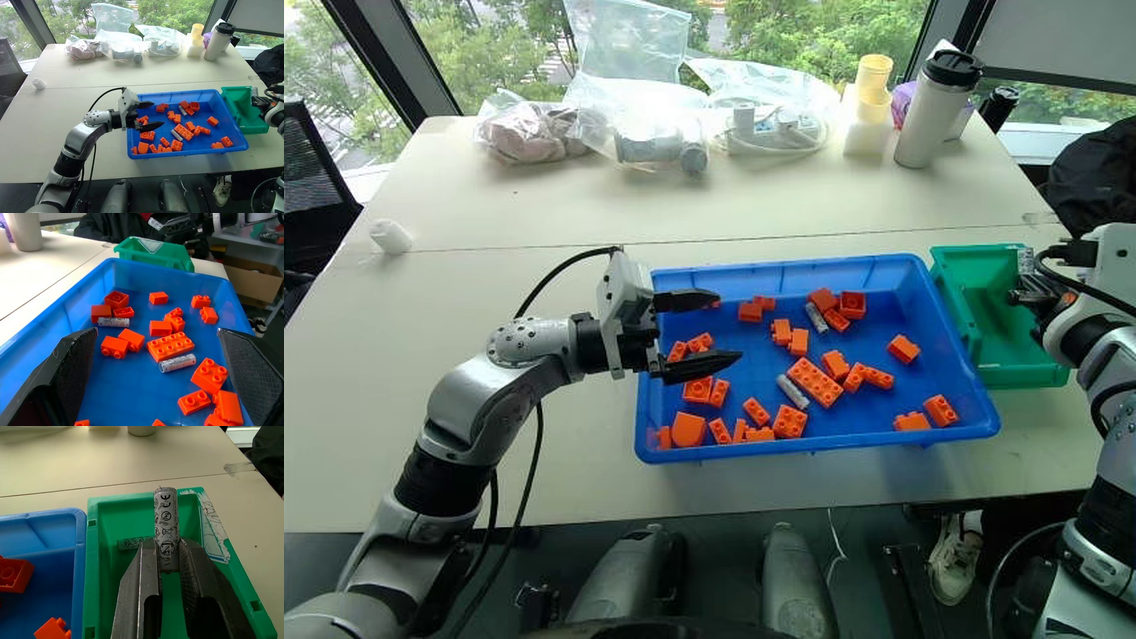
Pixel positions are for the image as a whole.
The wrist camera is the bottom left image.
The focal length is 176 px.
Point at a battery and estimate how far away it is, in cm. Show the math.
Position in the image: (164, 526)
Edges: (167, 487), (167, 572)
Size in the image = 572 − 487 = 85 px
Physical size ≈ 4.7 cm
Distance = focal length × physical size / size in the image = 176 × 4.7 / 85 = 9.7 cm
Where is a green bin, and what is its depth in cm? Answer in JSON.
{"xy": [101, 573], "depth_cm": 13.9}
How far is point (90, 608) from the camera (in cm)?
11.4
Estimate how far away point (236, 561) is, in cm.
13.0
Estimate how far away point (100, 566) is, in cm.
13.7
